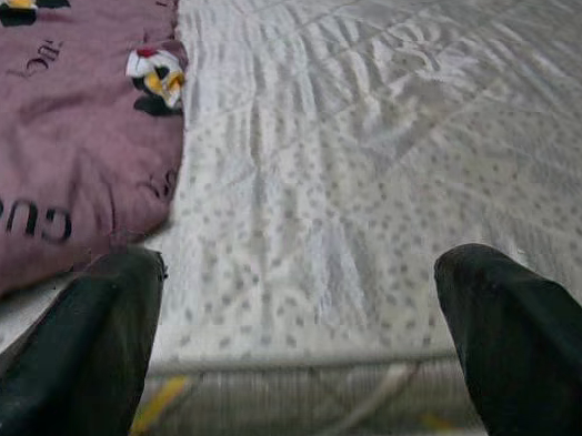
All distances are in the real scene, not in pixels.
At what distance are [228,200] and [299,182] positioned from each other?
0.07 m

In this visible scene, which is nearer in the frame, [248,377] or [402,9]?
[248,377]

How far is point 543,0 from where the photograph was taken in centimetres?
85.4

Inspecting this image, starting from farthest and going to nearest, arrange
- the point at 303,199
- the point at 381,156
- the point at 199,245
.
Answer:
the point at 381,156 → the point at 303,199 → the point at 199,245

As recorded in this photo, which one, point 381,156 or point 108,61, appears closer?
point 381,156

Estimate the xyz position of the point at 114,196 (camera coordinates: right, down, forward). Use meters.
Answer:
(-0.141, -0.017, 0.358)

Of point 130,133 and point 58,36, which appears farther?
point 58,36

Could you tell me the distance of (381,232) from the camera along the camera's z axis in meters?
0.39

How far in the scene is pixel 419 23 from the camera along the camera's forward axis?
742 mm

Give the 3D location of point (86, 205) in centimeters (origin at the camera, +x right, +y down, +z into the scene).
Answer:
(-15.6, -0.9, 33.7)

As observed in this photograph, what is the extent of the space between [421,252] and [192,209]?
0.658 ft

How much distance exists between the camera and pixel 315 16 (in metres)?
0.74

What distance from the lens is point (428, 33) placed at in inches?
28.12

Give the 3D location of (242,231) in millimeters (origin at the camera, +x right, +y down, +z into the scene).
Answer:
(-42, 12, 387)

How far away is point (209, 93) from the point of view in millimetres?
549

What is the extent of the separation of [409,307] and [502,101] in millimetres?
355

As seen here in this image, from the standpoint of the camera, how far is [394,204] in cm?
42.2

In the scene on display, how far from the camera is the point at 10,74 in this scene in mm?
513

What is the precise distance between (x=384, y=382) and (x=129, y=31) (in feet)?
1.80

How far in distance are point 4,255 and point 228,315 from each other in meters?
0.16

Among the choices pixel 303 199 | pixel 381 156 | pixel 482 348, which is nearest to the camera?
pixel 482 348

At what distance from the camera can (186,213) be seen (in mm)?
399

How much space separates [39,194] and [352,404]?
10.47 inches
